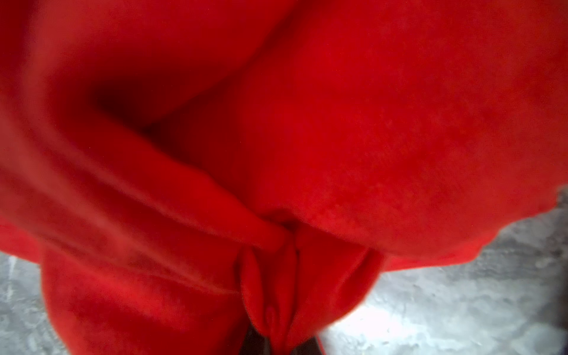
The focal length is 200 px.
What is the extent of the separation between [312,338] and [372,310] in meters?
0.057

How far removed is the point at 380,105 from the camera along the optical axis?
0.067m

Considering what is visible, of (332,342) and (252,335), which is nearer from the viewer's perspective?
(252,335)

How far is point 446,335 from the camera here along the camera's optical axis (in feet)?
0.329

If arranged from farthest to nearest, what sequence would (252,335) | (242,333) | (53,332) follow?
(53,332) → (242,333) → (252,335)

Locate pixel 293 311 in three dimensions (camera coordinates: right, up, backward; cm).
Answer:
(0.6, -4.5, -7.4)

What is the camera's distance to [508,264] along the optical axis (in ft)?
0.311

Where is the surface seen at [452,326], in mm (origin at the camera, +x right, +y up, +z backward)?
(87, -68, -100)

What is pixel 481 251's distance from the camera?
0.096 m

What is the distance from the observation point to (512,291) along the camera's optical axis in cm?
9.6

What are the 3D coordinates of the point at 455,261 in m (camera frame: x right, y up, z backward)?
(0.084, -0.035, -0.094)

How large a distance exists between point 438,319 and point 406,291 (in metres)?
0.021

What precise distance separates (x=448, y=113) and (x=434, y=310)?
0.299 feet

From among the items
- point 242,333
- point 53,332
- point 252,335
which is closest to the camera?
point 252,335

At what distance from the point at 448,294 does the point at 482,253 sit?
25 mm

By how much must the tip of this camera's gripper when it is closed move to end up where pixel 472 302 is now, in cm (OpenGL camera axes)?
(9.6, -0.4, -0.4)

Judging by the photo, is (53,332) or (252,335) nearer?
(252,335)

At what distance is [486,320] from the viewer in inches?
3.85

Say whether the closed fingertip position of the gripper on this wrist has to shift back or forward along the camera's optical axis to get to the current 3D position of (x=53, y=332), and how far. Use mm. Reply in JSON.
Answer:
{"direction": "forward", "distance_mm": 22}

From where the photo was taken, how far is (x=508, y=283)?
9.5 centimetres

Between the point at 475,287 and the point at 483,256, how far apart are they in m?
0.015

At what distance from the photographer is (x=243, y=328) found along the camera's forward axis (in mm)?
97

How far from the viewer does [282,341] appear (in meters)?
0.066

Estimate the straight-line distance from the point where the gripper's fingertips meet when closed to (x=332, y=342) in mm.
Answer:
43

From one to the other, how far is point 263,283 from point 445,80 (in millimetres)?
94
